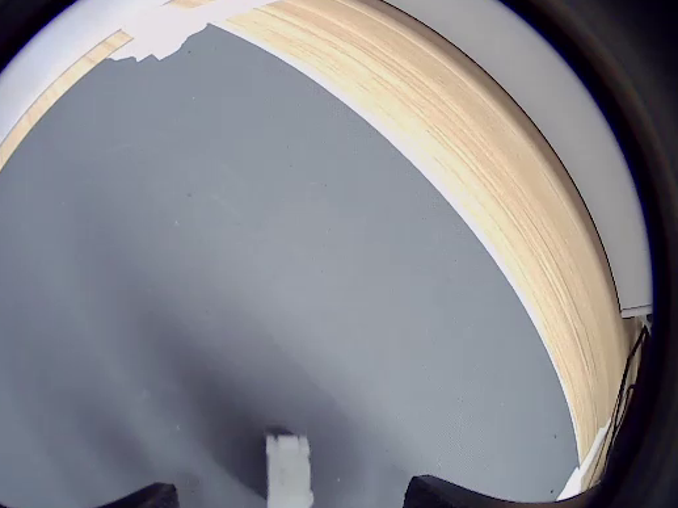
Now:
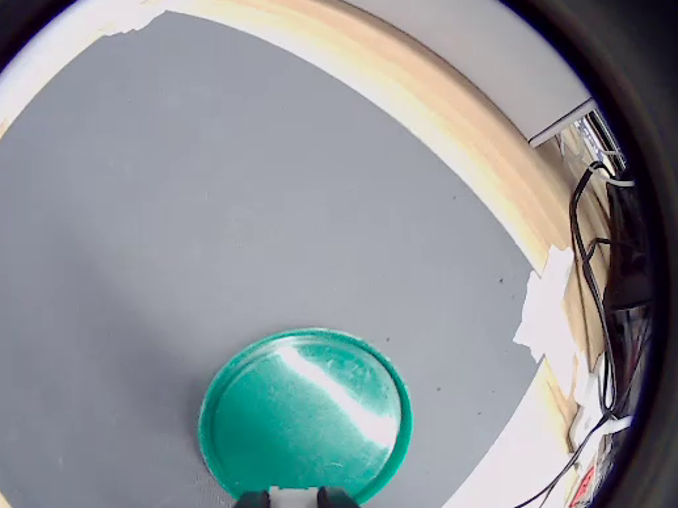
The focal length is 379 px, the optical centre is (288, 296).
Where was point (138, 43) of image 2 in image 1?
[159, 100]
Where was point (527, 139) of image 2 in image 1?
[620, 310]
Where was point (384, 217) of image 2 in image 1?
[491, 483]
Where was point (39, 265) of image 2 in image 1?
[75, 491]
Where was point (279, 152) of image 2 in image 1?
[410, 428]
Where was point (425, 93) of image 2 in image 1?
[569, 280]
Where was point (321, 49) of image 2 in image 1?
[476, 190]
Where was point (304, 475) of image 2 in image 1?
out of view
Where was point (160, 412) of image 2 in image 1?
out of view
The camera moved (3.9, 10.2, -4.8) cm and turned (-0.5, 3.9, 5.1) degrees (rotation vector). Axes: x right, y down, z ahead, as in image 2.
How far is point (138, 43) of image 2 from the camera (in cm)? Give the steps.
Same point in image 1: (159, 100)
Lens distortion: too large to triangulate
Estimated depth ≈ 15.9 cm
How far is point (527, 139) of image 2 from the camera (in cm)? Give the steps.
Same point in image 1: (620, 310)
Lens distortion: too large to triangulate
Estimated depth ≈ 17.3 cm
